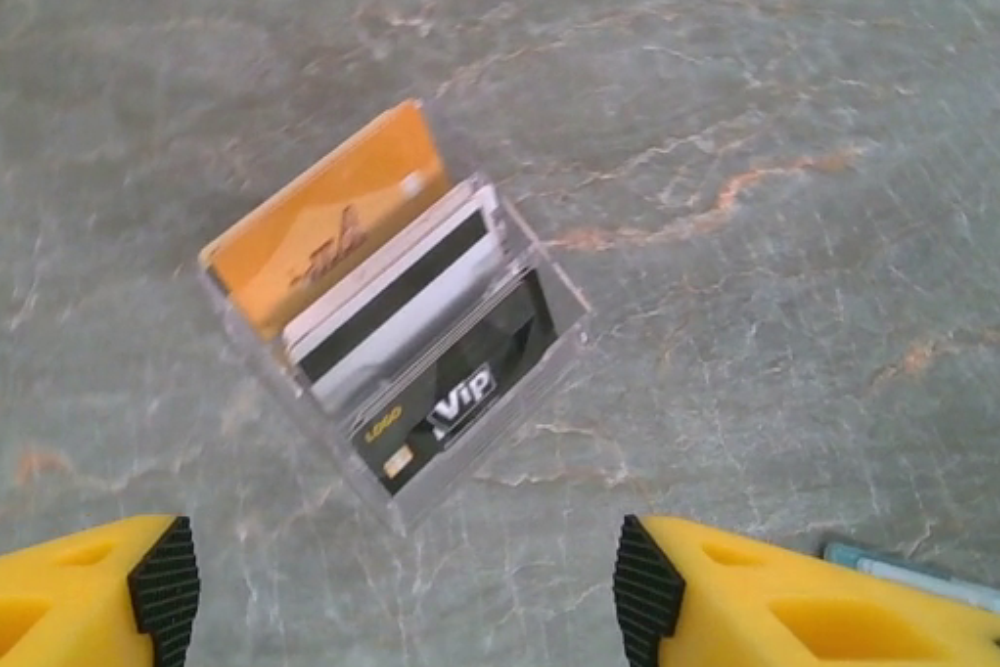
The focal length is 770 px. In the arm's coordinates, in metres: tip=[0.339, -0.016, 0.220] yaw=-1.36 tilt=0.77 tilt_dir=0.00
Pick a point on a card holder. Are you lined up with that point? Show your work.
Card holder: at (419, 355)
Where the gripper would land if it went straight down: (300, 521)
Offset right in the picture ≈ 0.037 m
Offset up in the picture ≈ 0.054 m
Picture right, in the arm's axes = (cos(yaw), sin(yaw)) = (cos(-1.36), sin(-1.36)) = (0.209, -0.978)
Picture up, in the arm's axes = (-sin(yaw), cos(yaw)) = (0.978, 0.209)
Move = offset right × picture right + offset up × picture up = 0.037 × (0.209, -0.978) + 0.054 × (0.978, 0.209) = (0.061, -0.025) m
Target = tip + move = (0.339, -0.016) + (0.061, -0.025) = (0.400, -0.041) m
Length of the move = √(0.061² + (-0.025)²) = 0.066 m
Lined up (within 0.02 m)? 0.066 ≥ 0.02, so no
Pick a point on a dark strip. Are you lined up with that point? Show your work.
Dark strip: at (429, 266)
Where the gripper would land if it went straight down: (300, 521)
Offset right in the picture ≈ 0.039 m
Offset up in the picture ≈ 0.085 m
Picture right, in the arm's axes = (cos(yaw), sin(yaw)) = (cos(-1.36), sin(-1.36)) = (0.209, -0.978)
Picture up, in the arm's axes = (-sin(yaw), cos(yaw)) = (0.978, 0.209)
Move = offset right × picture right + offset up × picture up = 0.039 × (0.209, -0.978) + 0.085 × (0.978, 0.209) = (0.091, -0.020) m
Target = tip + move = (0.339, -0.016) + (0.091, -0.020) = (0.430, -0.036) m
Length of the move = √(0.091² + (-0.020)²) = 0.093 m
Lined up (within 0.02 m)? 0.093 ≥ 0.02, so no
